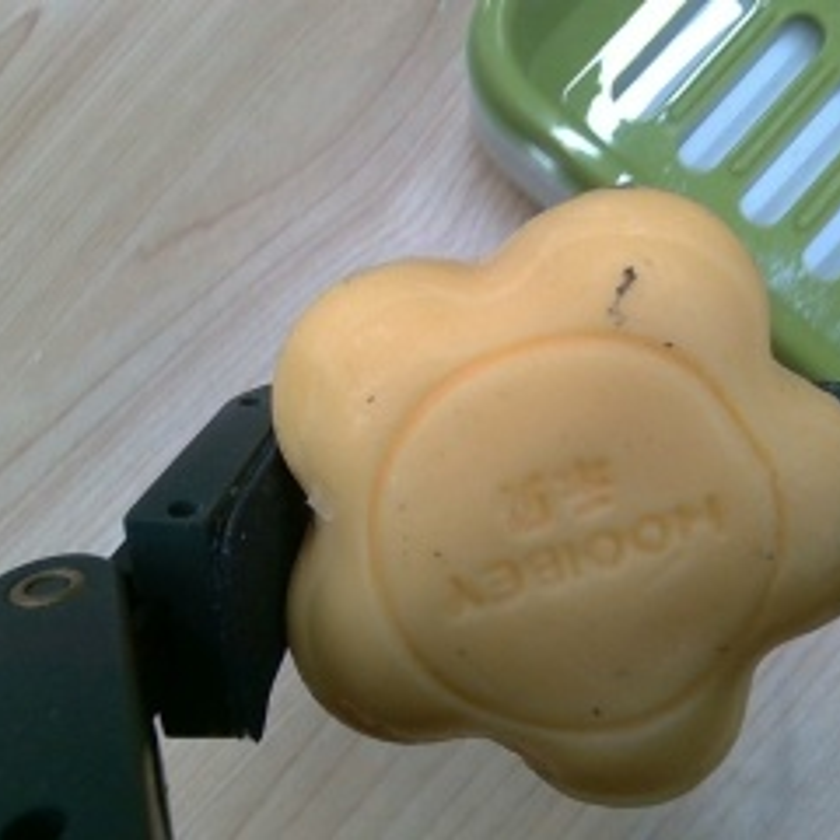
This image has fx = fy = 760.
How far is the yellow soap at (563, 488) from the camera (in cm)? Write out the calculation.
Real size ≈ 5.1 cm
Edges: (483, 264), (673, 795)
Size in pixels = sqrt((673 - 483)^2 + (795 - 264)^2) = 564 px
Depth = focal length * real size / size in pixels = 760 * 5.1 / 564 = 6.9 cm
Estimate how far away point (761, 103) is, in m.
0.158
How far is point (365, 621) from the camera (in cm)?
6.6
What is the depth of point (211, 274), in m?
0.169
